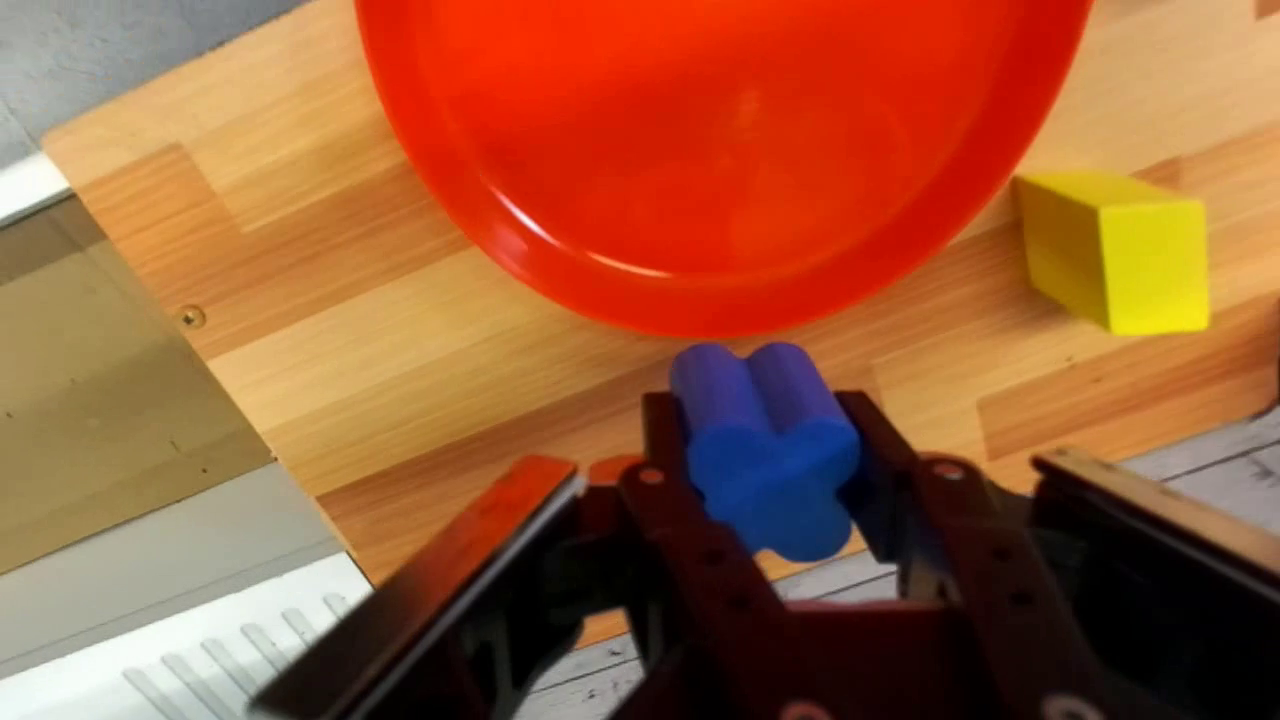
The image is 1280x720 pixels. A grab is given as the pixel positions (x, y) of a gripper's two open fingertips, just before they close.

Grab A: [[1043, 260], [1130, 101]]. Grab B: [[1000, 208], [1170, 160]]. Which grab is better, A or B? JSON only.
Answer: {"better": "B", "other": "finger_hits_object"}

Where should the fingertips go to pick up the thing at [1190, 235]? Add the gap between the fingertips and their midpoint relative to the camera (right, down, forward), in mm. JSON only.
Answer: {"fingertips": [[962, 320], [1221, 140]], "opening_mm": 76, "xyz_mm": [121, -35, 200]}

